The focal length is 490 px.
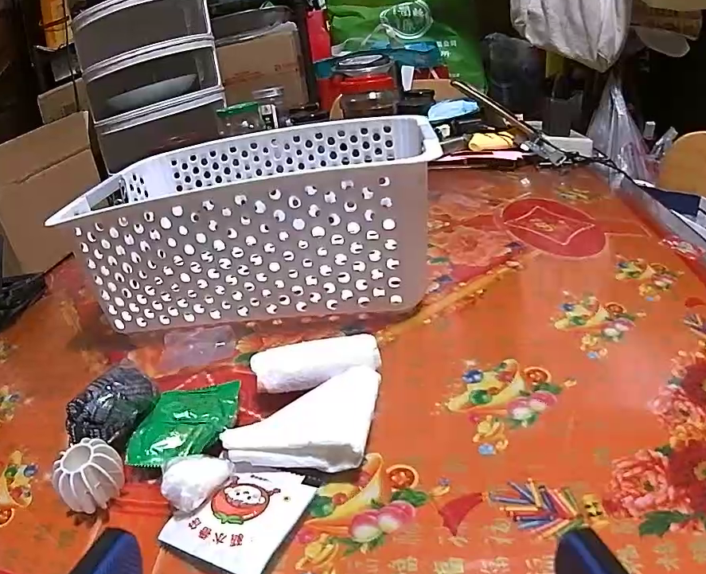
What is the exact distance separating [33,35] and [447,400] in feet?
4.96

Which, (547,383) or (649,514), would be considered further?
(547,383)

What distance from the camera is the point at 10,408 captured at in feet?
1.10

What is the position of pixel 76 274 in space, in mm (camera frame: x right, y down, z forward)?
(-365, -32, 581)

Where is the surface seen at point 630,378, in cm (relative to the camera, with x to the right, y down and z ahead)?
(18.5, 5.3, 28.5)

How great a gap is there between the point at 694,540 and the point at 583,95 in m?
1.05

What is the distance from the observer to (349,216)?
12.63 inches

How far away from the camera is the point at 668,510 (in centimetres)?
19.3

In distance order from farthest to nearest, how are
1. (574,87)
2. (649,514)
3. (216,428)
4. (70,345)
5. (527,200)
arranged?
1. (574,87)
2. (527,200)
3. (70,345)
4. (216,428)
5. (649,514)

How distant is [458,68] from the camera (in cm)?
117.9

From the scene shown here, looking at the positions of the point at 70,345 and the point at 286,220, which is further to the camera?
the point at 70,345

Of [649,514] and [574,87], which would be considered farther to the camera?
[574,87]

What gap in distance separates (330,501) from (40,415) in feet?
0.84

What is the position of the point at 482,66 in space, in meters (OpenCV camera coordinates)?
(0.344, -0.615, 1.211)

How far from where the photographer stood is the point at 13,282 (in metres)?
0.53

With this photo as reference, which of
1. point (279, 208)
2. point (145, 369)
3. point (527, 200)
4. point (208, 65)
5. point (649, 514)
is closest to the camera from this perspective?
point (649, 514)

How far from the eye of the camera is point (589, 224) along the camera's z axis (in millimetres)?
519

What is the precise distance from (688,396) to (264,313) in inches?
12.33

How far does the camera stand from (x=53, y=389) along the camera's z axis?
0.35 m

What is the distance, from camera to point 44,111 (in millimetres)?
1116

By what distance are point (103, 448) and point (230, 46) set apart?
110.2 centimetres

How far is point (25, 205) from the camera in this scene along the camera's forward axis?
1.838 ft

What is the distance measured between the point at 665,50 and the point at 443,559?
1103mm
